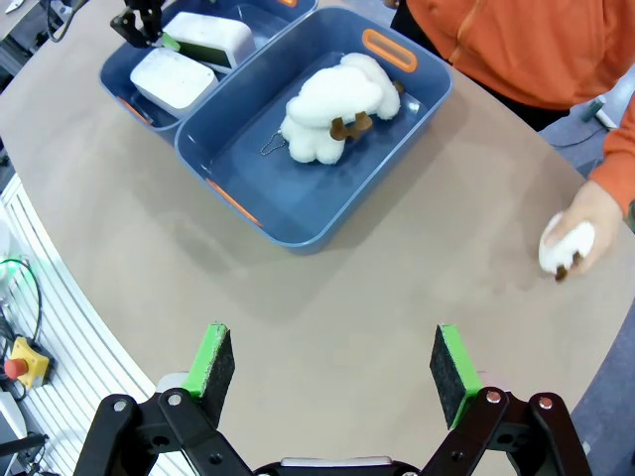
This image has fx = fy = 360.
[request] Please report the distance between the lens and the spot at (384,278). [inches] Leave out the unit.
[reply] 16.0
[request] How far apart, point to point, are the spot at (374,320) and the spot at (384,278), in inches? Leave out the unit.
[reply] 2.0
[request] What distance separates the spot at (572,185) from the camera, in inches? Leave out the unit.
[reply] 16.4
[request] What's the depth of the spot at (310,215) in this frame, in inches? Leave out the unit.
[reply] 16.4
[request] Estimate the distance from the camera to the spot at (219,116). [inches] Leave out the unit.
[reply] 15.6
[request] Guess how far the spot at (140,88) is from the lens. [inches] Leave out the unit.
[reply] 16.8
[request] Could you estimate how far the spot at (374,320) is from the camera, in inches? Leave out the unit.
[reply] 15.7
